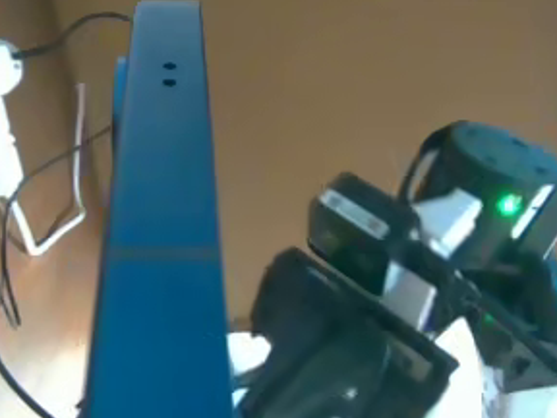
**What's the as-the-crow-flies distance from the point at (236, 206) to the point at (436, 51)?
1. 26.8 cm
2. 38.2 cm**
2

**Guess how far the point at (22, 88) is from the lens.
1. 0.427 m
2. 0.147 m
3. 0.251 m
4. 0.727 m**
4

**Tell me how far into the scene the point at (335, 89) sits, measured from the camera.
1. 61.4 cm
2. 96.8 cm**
2

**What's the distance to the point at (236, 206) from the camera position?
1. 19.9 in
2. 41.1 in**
2

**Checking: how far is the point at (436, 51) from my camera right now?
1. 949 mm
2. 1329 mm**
1

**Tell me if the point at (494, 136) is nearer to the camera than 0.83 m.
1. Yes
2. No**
1

